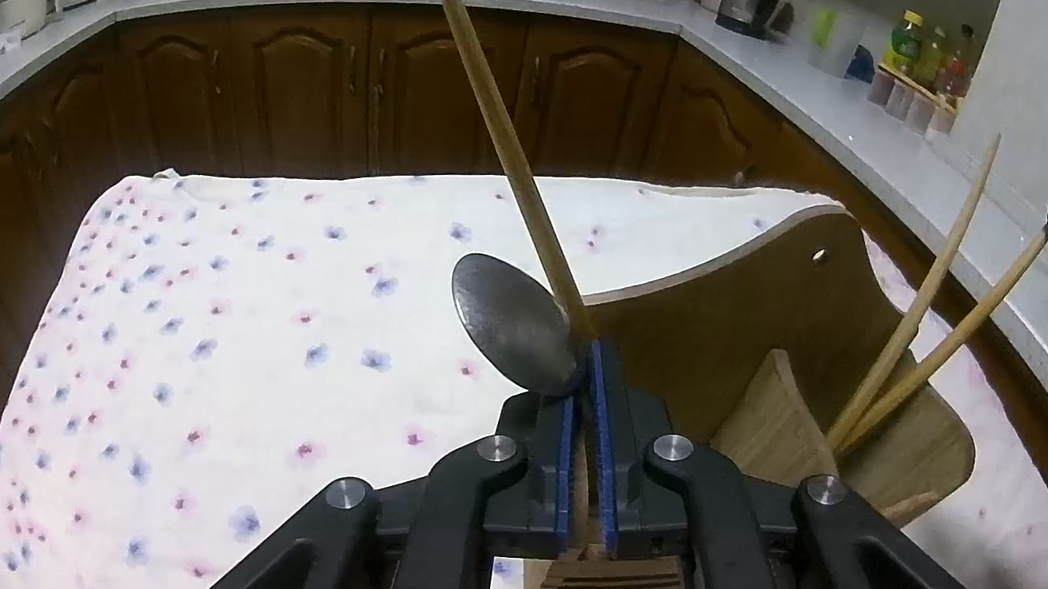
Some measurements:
What's the range from the camera to the spoon at <508, 312>? A rough figure will do.
9 centimeters
wondering how long the spoon at <508, 312> is
A rough figure will do.
3 centimeters
